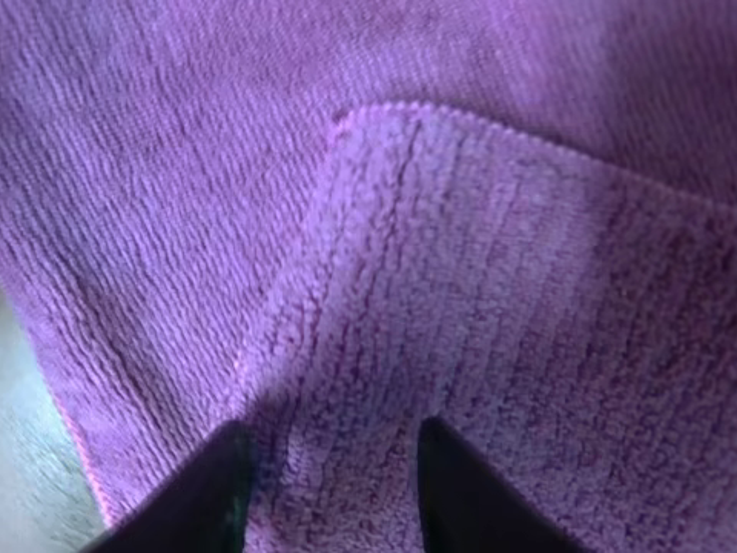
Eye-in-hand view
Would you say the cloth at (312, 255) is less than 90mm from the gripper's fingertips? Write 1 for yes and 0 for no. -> 1
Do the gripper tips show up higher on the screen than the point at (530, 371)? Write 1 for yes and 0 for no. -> 0
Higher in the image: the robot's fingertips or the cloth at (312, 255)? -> the cloth at (312, 255)
